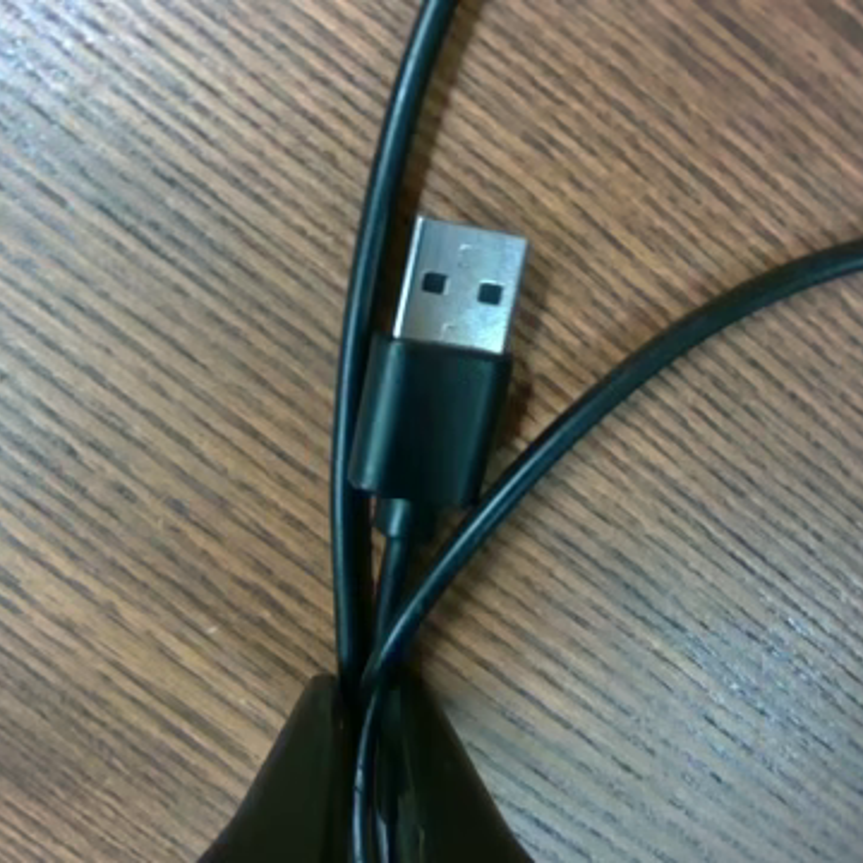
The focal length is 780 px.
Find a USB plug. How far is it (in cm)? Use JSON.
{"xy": [437, 372], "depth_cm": 8.5}
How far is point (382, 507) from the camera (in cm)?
9.1
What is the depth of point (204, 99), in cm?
8.5
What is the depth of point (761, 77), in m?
0.082
